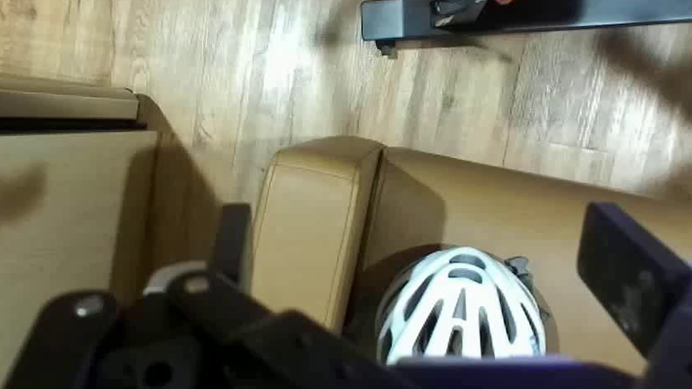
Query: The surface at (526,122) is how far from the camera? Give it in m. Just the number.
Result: 1.32
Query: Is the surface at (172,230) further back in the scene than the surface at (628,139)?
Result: Yes
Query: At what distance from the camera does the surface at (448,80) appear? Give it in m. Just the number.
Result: 1.34
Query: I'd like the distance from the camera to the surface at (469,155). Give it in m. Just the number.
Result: 1.35
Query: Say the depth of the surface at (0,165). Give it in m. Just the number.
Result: 0.96
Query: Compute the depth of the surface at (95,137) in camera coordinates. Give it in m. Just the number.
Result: 1.19
